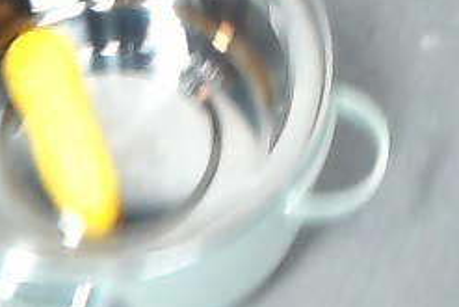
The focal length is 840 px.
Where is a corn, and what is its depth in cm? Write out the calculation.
Pixel: (64, 134)
Edge pixels: (28, 146), (100, 122)
Size in pixels = sqrt((100 - 28)^2 + (146 - 122)^2) = 76 px
True size ≈ 4.3 cm
Distance = focal length * true size / size in pixels = 840 * 4.3 / 76 = 47.5 cm
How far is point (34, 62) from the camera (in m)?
0.456
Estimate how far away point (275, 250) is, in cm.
46.3
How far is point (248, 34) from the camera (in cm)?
46.1
